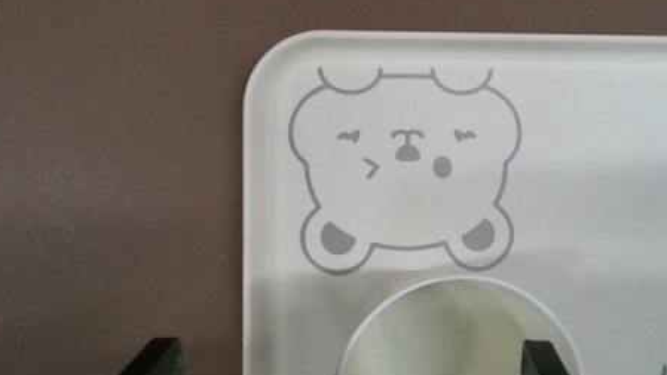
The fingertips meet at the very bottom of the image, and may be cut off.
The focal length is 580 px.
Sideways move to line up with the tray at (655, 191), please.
13.5 cm to the right to line up with the tray at (655, 191).
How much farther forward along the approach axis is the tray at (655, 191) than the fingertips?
I'd say 10.6 cm.
